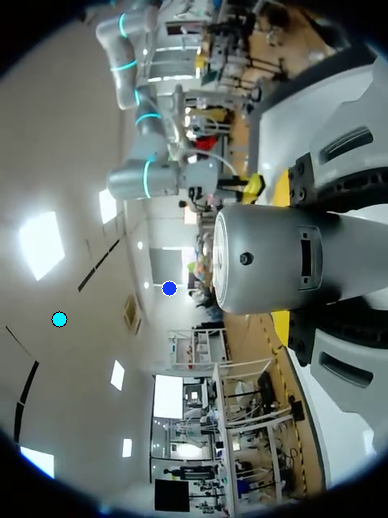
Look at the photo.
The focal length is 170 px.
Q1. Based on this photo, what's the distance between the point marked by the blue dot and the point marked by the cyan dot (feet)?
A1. approximately 15.8 feet

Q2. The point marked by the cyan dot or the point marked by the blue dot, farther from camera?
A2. the point marked by the blue dot

